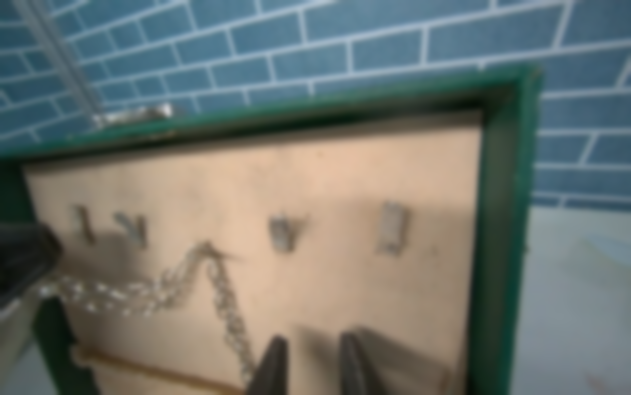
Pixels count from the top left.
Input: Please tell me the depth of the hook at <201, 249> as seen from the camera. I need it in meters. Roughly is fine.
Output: 0.11m
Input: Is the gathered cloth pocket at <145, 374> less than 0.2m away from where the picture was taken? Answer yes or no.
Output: yes
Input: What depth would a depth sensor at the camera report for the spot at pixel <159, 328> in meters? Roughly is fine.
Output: 0.13m
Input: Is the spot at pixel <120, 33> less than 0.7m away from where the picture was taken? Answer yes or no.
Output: yes
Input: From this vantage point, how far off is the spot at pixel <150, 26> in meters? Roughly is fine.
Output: 0.42m
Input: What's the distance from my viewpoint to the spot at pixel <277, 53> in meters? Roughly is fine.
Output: 0.37m
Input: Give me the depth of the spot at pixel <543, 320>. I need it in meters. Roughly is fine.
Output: 0.22m
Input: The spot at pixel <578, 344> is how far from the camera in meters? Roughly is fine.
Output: 0.20m
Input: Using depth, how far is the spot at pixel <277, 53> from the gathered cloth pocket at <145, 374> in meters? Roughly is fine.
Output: 0.38m
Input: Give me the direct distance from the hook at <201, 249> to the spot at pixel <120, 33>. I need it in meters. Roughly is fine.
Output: 0.55m
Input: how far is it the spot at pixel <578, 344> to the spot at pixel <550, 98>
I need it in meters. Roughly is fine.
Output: 0.24m
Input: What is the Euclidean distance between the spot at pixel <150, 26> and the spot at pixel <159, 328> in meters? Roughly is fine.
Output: 0.49m
